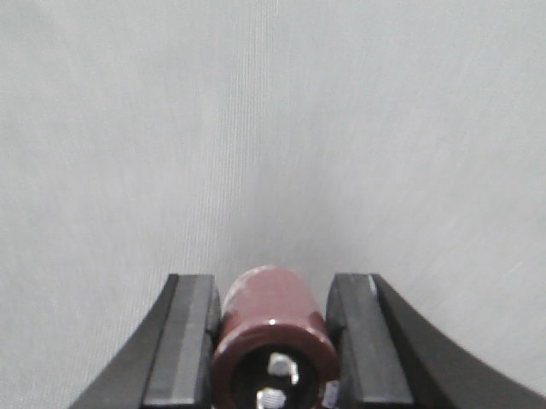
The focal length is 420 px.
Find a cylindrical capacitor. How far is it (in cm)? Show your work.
Position in the image: (275, 361)
Edges: (220, 337), (328, 337)
Size in the image = 328 - 220 = 108 px
Actual size ≈ 2.4 cm
Depth = focal length * actual size / size in the image = 420 * 2.4 / 108 = 9.3 cm
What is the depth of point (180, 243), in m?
0.288
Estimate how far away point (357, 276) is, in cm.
10.9
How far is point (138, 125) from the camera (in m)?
0.340
